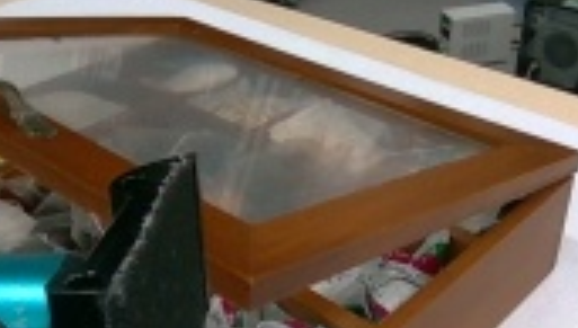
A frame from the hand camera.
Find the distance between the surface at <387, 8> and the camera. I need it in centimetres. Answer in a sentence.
From the lens, the surface at <387, 8> is about 264.0 cm away.

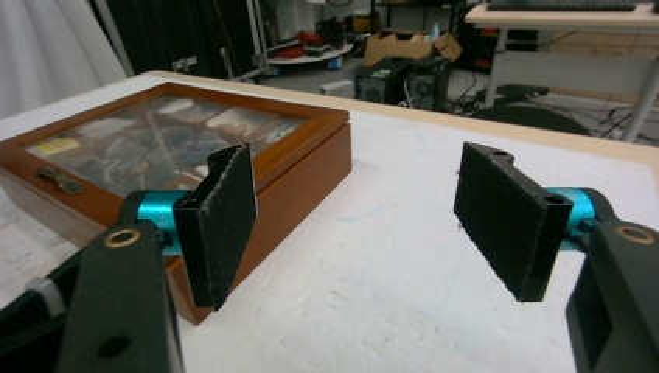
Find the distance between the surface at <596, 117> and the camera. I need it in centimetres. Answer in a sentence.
From the lens, the surface at <596, 117> is about 188.9 cm away.

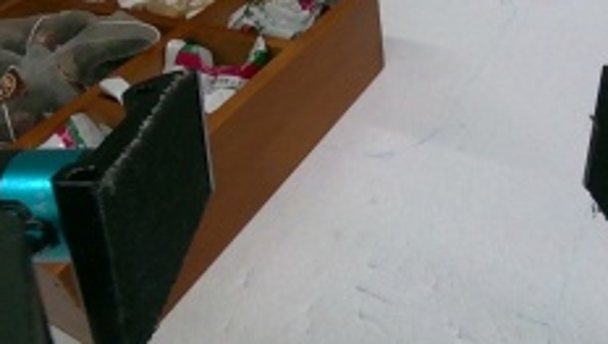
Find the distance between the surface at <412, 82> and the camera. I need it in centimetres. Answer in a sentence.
From the lens, the surface at <412, 82> is about 29.5 cm away.

